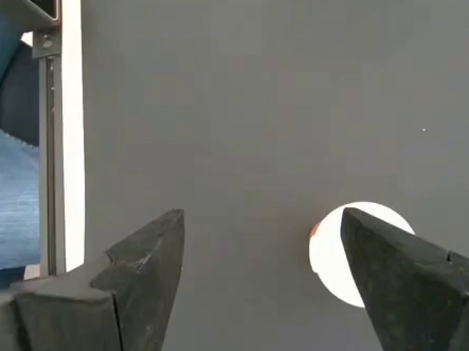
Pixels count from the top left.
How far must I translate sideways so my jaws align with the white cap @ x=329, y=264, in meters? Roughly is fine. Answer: right by 0.03
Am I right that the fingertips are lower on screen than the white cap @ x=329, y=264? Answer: no
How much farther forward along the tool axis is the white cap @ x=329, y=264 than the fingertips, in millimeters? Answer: 30
